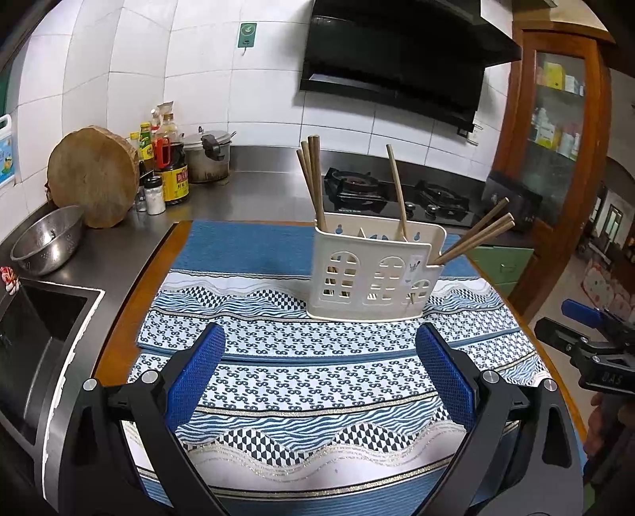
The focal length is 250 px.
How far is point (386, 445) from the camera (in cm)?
20.2
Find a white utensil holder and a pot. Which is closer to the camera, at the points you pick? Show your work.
White utensil holder: at (367, 274), depth ≈ 30.7 cm
Pot: at (206, 149), depth ≈ 71.2 cm
Comparison: 30.7 < 71.2
Closer: white utensil holder
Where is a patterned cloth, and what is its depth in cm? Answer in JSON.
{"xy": [312, 411], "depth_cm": 23.6}
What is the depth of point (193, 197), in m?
0.72
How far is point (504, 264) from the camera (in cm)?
88.8
